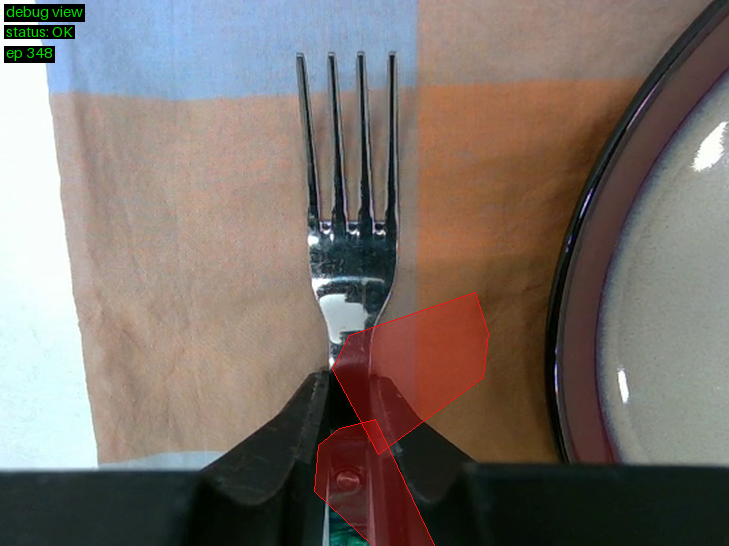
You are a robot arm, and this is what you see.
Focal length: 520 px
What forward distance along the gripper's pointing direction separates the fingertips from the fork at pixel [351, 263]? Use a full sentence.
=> For the fingertips to be even with the fork at pixel [351, 263], the arm must advance 0.013 metres.
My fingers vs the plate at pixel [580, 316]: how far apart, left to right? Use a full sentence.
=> Relative to the jaws, the side-to-side position of the plate at pixel [580, 316] is 0.059 metres to the right.
